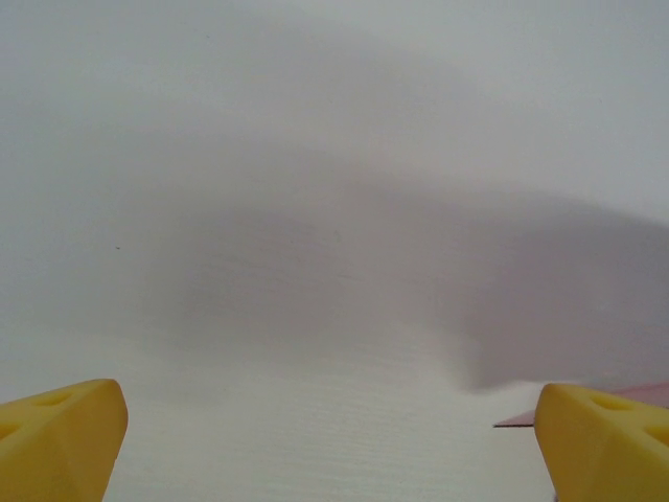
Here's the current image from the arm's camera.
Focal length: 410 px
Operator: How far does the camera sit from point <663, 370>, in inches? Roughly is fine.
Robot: 9 in from the camera.
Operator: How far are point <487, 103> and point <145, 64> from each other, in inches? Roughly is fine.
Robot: Just about 7 in.
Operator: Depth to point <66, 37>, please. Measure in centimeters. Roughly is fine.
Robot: About 19 cm from the camera.
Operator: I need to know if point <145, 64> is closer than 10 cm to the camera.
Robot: no
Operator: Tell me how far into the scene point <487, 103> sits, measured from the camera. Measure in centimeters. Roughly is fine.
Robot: The depth is 24 cm.
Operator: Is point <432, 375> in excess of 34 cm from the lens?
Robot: no
